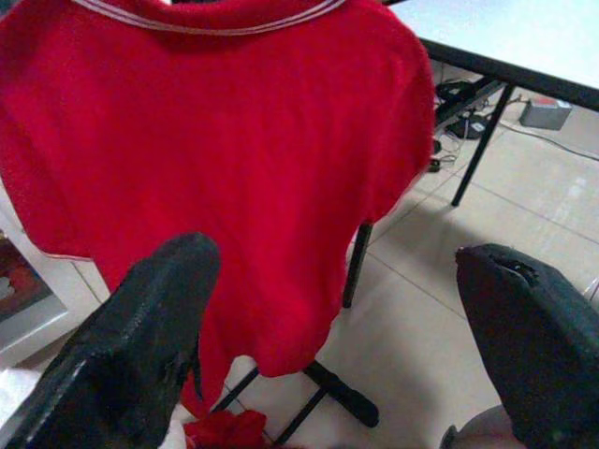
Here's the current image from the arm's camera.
- Tell me how far into the scene the point at (17,293) sits, measured from the camera.
- 896mm from the camera.
- closest to cam between the point at (153,131) and the point at (542,280)?
- The point at (542,280) is closest.
- Distance of the point at (528,351) from the lens?
- Looks like 71mm.
- How much distance separates the camera from the point at (110,125)?
- Looks like 319mm.
